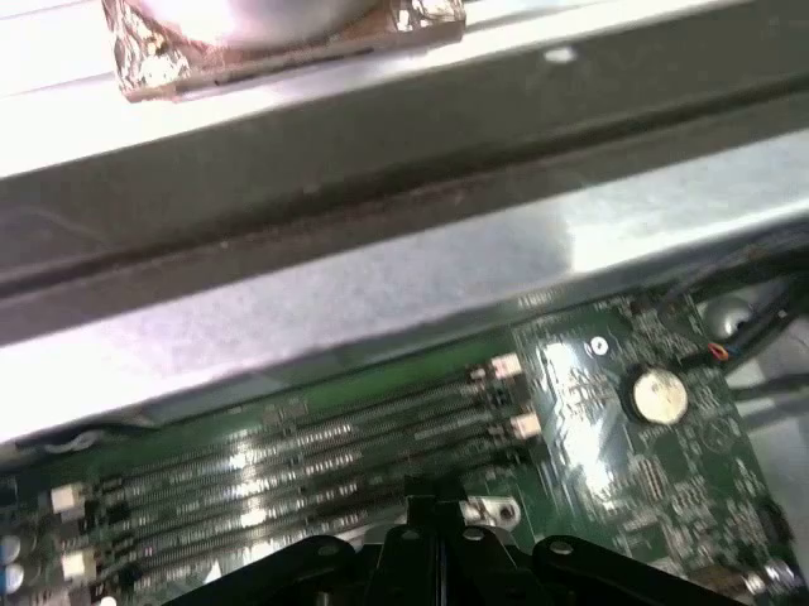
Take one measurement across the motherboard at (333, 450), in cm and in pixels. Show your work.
True span ≈ 24.5 cm
Edges: (86, 451), (750, 449)
Apparent span = √((750 − 86)² + (451 − 449)²) = 664 px
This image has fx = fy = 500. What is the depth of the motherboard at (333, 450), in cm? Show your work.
Distance = focal length × true span / apparent span = 500 × 24.5 / 664 = 18.4 cm
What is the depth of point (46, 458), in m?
0.168
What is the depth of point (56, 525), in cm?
17.2
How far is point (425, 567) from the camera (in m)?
0.096
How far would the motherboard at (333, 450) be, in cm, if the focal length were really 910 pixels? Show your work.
Distance = focal length × true span / apparent span = 910 × 24.5 / 664 = 33.6 cm
